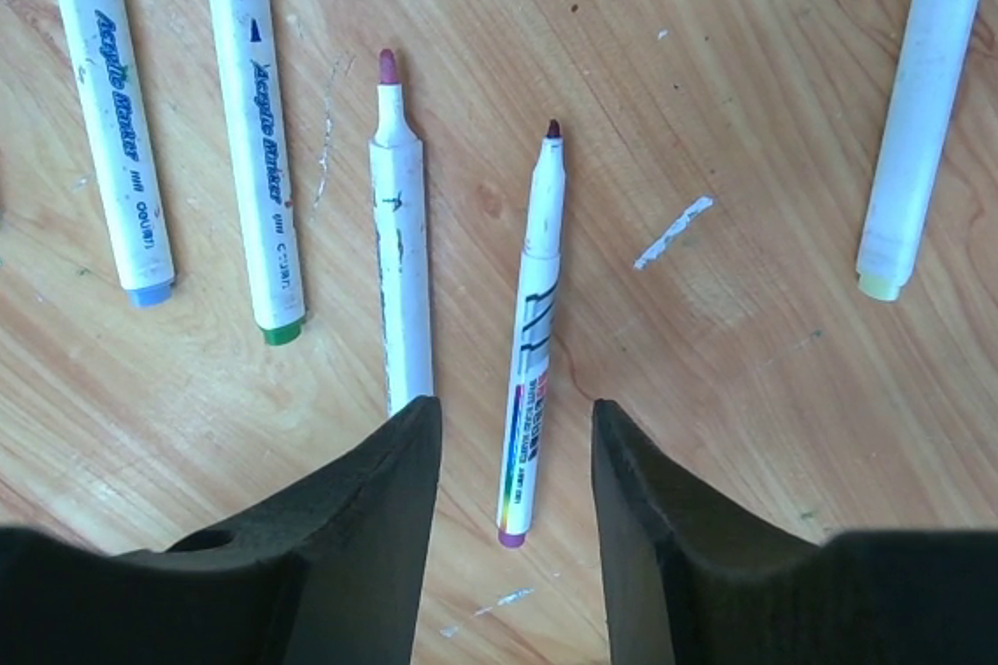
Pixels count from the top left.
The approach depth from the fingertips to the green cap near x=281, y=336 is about 35 mm.
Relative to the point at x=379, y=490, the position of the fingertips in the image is higher.
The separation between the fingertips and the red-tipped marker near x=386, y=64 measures 84 mm.
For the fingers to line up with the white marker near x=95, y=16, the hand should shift 93 mm left.
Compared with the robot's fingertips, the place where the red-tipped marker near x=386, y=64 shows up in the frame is higher.
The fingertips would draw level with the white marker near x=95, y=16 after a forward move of 67 mm.
